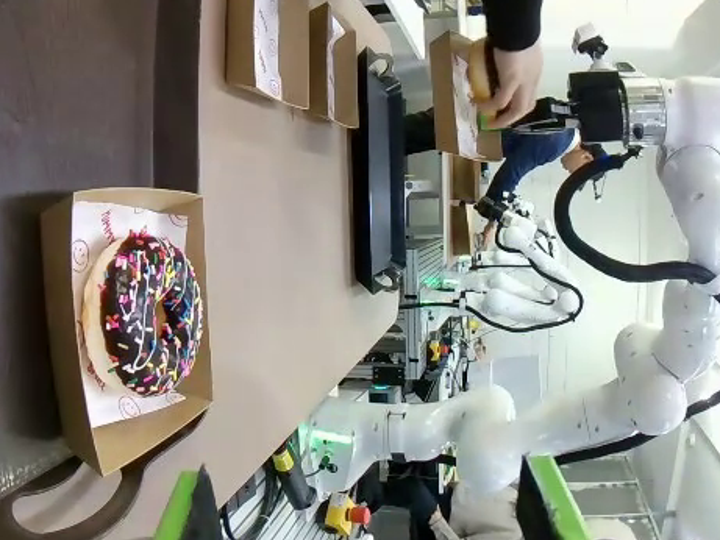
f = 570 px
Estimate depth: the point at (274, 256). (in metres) 0.589 metres
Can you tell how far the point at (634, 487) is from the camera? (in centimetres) 427.8 centimetres
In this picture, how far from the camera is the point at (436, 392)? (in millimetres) 2865 millimetres
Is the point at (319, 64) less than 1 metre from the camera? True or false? true
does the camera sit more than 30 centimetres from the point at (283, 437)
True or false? true
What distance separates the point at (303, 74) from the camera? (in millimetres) 594 millimetres
